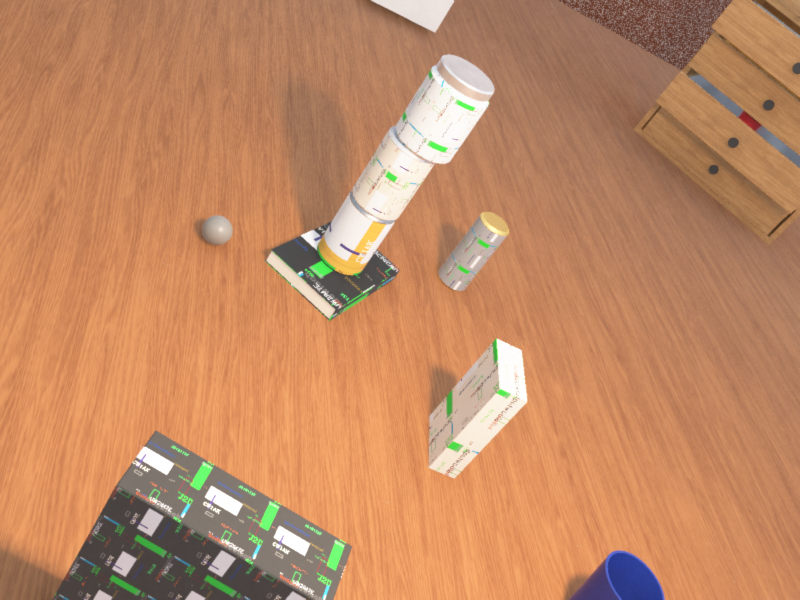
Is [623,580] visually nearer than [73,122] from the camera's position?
Yes

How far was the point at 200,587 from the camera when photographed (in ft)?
1.919

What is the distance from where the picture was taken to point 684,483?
131.4cm

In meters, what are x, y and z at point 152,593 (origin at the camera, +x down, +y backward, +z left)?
(0.210, -0.601, 0.177)

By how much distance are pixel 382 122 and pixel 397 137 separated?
1.997ft

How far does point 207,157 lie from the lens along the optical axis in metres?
1.269

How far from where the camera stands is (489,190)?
1702 mm

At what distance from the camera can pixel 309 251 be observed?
1.195 meters

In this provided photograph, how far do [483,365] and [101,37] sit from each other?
2.742 ft

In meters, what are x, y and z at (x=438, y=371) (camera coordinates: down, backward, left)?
(0.101, -1.191, -0.054)

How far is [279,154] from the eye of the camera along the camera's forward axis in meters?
1.382

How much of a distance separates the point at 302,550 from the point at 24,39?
98.7 centimetres

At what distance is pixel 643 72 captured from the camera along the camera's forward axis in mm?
3117

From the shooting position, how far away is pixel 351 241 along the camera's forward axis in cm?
115.6

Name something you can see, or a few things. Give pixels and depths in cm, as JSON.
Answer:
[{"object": "can", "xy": [351, 238], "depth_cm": 115.3}]

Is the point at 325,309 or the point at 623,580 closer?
the point at 623,580

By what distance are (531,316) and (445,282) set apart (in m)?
0.180

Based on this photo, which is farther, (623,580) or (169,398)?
(623,580)
